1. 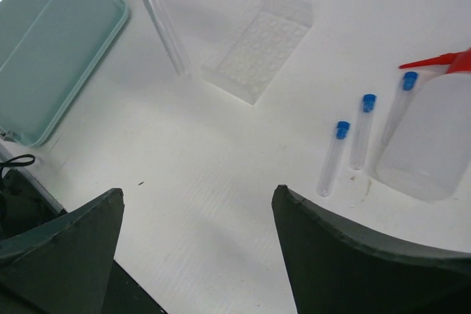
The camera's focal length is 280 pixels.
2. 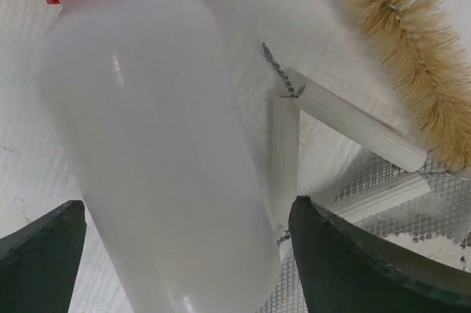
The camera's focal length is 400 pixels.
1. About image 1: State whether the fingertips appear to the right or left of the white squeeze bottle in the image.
Left.
